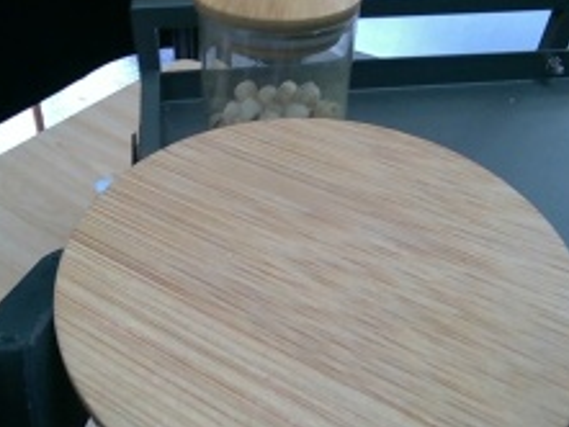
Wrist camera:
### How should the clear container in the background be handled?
Gently, keeping it upright

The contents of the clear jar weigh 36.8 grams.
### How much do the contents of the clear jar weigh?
They weigh 36.8 grams.

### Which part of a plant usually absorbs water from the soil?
The roots

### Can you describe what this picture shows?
A large round disc with a light wood grain fills the foreground, with a clear jar of pale round pieces under a wooden lid and a dark grey shelf-like surface behind it.

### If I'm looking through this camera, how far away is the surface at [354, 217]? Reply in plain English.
The distance from the camera to the surface at [354, 217] comes out to 3.2 inches.

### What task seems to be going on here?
A round wooden-topped object seems to be being handled close to the camera.

